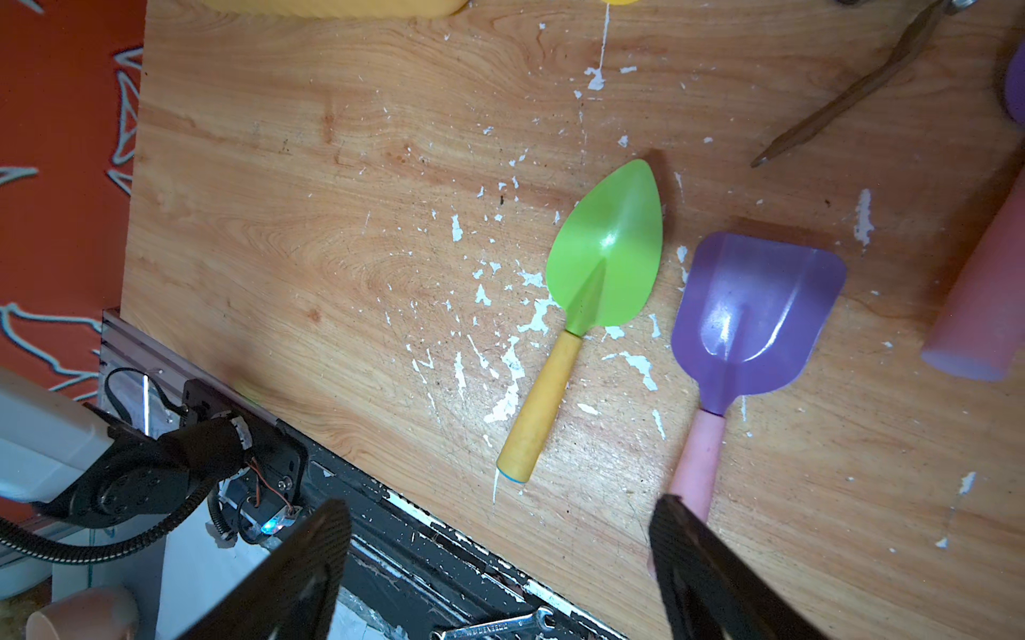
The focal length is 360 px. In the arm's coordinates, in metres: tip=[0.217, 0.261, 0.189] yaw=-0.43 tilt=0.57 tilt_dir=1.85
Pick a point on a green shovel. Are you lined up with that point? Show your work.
Green shovel: pixel (606, 249)
Going straight down, the gripper lands at: (599, 379)
Gap right in the picture: about 0.005 m
Gap up in the picture: about 0.086 m
Picture right, in the arm's axes = (cos(yaw), sin(yaw)) = (cos(-0.43), sin(-0.43)) = (0.909, -0.417)
Picture up, in the arm's axes = (-sin(yaw), cos(yaw)) = (0.417, 0.909)
Move = gap right * picture right + gap up * picture up = 0.005 * (0.909, -0.417) + 0.086 * (0.417, 0.909) = (0.040, 0.076) m
New position = tip + move = (0.217, 0.261) + (0.040, 0.076) = (0.257, 0.337) m
Length of the move = sqrt(0.040^2 + 0.076^2) = 0.086 m
Lined up (within 0.02 m)? 0.086 >= 0.02, so no
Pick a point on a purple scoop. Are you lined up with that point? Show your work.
Purple scoop: pixel (763, 287)
Going straight down, the gripper lands at: (599, 379)
Gap right in the picture: about 0.094 m
Gap up in the picture: about 0.062 m
Picture right, in the arm's axes = (cos(yaw), sin(yaw)) = (cos(-0.43), sin(-0.43)) = (0.909, -0.417)
Picture up, in the arm's axes = (-sin(yaw), cos(yaw)) = (0.417, 0.909)
Move = gap right * picture right + gap up * picture up = 0.094 * (0.909, -0.417) + 0.062 * (0.417, 0.909) = (0.111, 0.017) m
New position = tip + move = (0.217, 0.261) + (0.111, 0.017) = (0.328, 0.278) m
Length of the move = sqrt(0.111^2 + 0.017^2) = 0.112 m
Lined up (within 0.02 m)? 0.112 >= 0.02, so no
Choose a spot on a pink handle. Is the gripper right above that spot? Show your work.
Pink handle: pixel (692, 485)
Going straight down, the gripper lands at: (599, 379)
Gap right in the picture: about 0.060 m
Gap up in the picture: about -0.051 m
Picture right, in the arm's axes = (cos(yaw), sin(yaw)) = (cos(-0.43), sin(-0.43)) = (0.909, -0.417)
Picture up, in the arm's axes = (-sin(yaw), cos(yaw)) = (0.417, 0.909)
Move = gap right * picture right + gap up * picture up = 0.060 * (0.909, -0.417) + (-0.051) * (0.417, 0.909) = (0.033, -0.071) m
New position = tip + move = (0.217, 0.261) + (0.033, -0.071) = (0.250, 0.190) m
Length of the move = sqrt(0.033^2 + (-0.071)^2) = 0.078 m
Lined up (within 0.02 m)? 0.078 >= 0.02, so no
